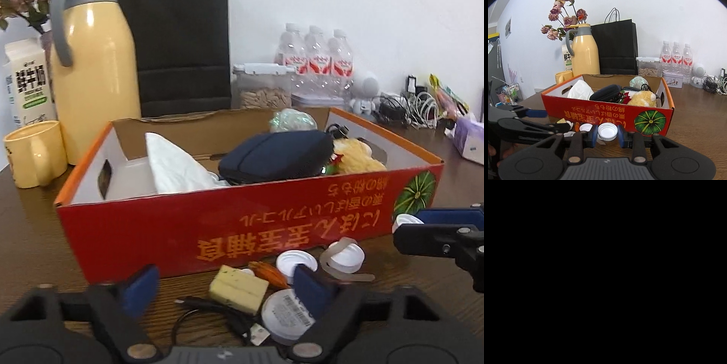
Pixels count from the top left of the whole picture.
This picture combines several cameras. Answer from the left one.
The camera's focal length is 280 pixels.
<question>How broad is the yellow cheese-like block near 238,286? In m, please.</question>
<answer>It measures about 0.032 m.</answer>
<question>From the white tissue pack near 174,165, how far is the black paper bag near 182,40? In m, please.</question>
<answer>I'd say 0.338 m.</answer>
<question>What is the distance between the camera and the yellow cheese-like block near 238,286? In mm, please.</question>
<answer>Depth: 161 mm.</answer>
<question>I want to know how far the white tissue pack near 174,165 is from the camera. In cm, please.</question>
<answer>24.6 cm from the camera.</answer>
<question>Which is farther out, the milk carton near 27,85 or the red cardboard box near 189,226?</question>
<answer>Looks like the milk carton.</answer>
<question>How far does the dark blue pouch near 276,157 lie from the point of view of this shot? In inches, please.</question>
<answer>Its depth is about 8.9 in.</answer>
